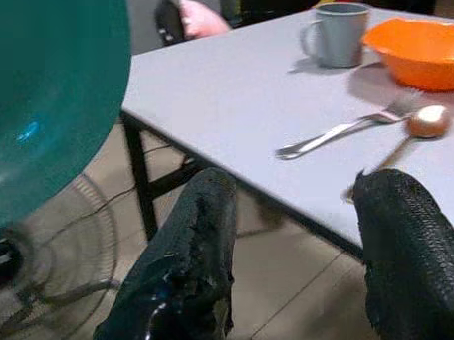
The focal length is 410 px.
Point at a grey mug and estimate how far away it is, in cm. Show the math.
Pixel: (339, 34)
Opposite edges: (312, 35), (362, 35)
Span in the image = 362 - 312 = 50 px
True span ~ 7.1 cm
Depth = focal length * true span / span in the image = 410 * 7.1 / 50 = 58.2 cm
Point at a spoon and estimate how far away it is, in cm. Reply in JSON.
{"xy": [411, 132], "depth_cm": 40.1}
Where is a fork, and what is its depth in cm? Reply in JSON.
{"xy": [379, 117], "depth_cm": 43.2}
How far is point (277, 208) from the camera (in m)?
0.33
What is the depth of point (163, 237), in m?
0.07
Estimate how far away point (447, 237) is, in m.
0.07
